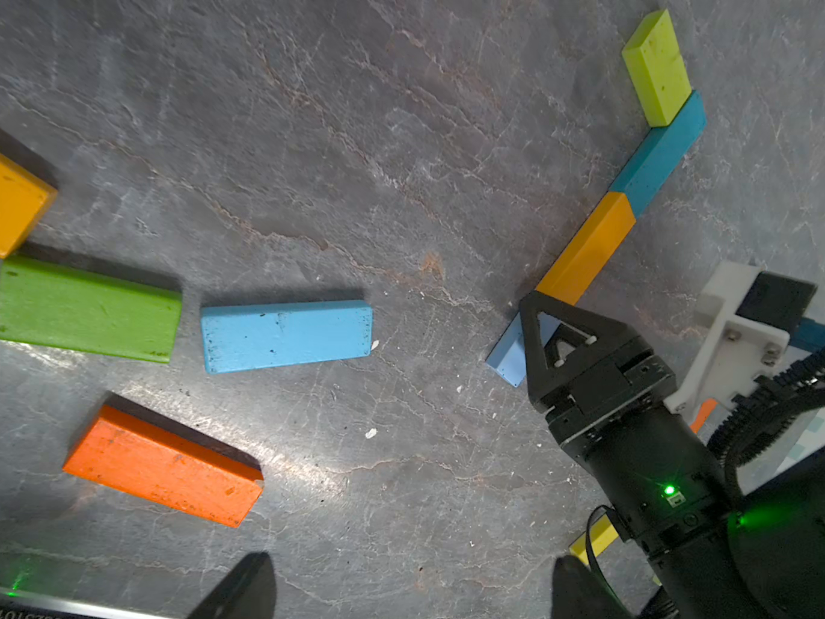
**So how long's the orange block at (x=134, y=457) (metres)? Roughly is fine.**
approx. 0.09 m

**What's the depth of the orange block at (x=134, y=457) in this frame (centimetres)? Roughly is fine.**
approx. 19 cm

